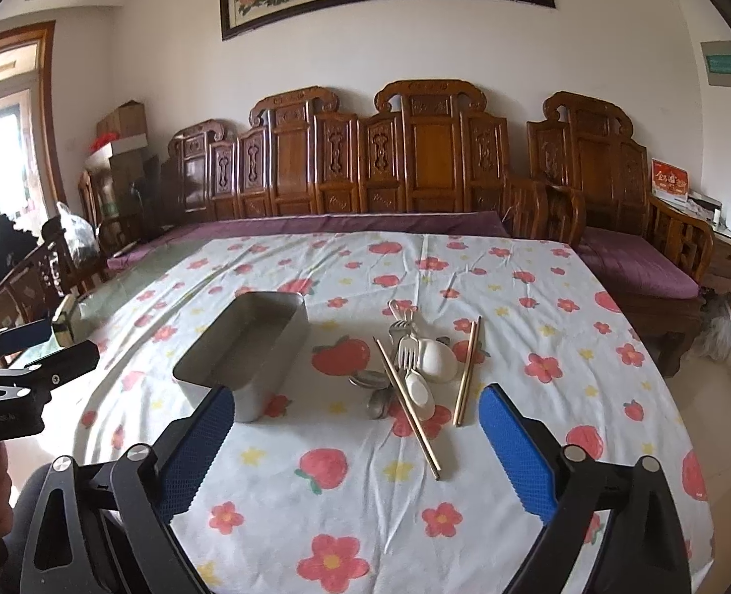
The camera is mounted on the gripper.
closest between the spot at <139, 204> and the spot at <587, 156> = the spot at <587, 156>
sensor-to-spot at <545, 468> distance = 6.4 cm
nearer to lens (the spot at <243, 184> / the spot at <529, 87>) = the spot at <529, 87>
depth to the spot at <442, 271> = 60.2 cm
the spot at <549, 119> depth value = 107.0 cm
the spot at <545, 468> to the spot at <243, 184> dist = 178.9 cm
